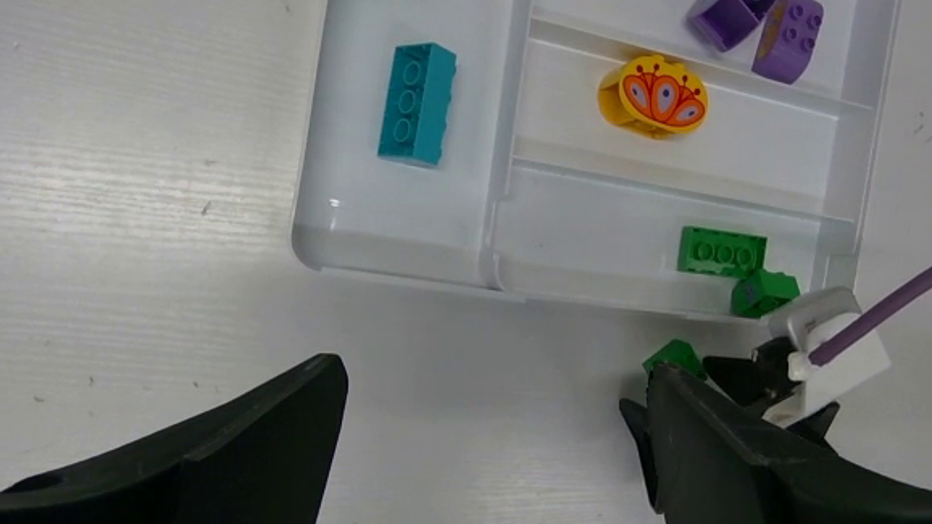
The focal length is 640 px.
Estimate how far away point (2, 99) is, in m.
0.312
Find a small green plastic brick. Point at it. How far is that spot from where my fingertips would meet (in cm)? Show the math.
Where the fingertips would meet: pixel (490, 371), depth ≈ 14.9 cm
Small green plastic brick: pixel (718, 253), depth ≈ 43.6 cm
Ahead = object depth - fingertip depth = 43.6 - 14.9 = 28.7 cm
Right of the fingertips ≈ 14.5 cm
Down from the fingertips ≈ -4.9 cm
Straight-line distance = √(ahead² + right² + down²) = √(28.7² + 14.5² + (-4.9)²) = 32.5 cm
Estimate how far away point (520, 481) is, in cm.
42.6
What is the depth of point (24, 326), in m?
0.326
